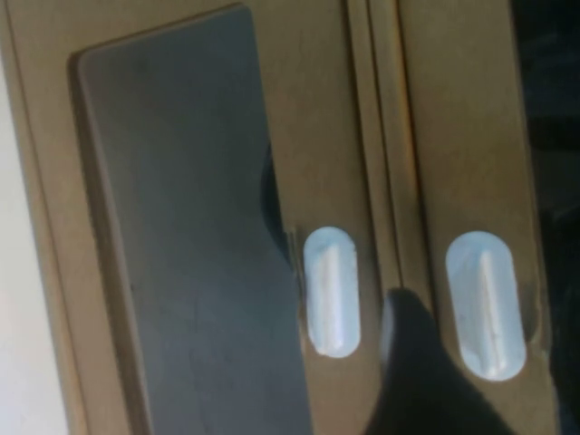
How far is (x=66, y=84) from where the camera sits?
20.2cm

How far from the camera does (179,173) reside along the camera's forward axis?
0.636 feet

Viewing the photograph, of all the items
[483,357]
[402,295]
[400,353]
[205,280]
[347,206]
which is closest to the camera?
[400,353]

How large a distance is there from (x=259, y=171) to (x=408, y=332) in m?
0.11

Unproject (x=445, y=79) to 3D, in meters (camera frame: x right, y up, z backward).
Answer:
(0.044, 0.040, -0.150)

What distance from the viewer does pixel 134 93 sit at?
19.5cm

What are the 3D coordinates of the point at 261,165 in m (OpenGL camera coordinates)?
(-0.007, 0.019, -0.182)

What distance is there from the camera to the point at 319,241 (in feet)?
0.54

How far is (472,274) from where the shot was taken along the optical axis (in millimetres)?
145

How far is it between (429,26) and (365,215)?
55 mm

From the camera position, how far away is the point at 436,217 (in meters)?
0.15

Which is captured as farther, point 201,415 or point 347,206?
point 201,415

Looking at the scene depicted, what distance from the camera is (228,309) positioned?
193 mm

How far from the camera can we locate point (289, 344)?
18.5 centimetres

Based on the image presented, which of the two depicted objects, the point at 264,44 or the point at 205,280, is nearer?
the point at 264,44

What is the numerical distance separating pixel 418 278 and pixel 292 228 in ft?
0.14

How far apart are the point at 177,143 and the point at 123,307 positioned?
67 millimetres

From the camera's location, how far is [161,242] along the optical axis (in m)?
0.20

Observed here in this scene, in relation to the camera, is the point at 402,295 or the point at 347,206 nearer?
the point at 402,295

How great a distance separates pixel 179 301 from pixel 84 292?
39mm

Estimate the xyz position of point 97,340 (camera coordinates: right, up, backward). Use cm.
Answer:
(-7.1, -4.5, -21.1)

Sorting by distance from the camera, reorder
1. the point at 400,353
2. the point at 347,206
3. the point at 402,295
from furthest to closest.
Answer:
the point at 347,206 → the point at 402,295 → the point at 400,353

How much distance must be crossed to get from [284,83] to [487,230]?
0.240 feet
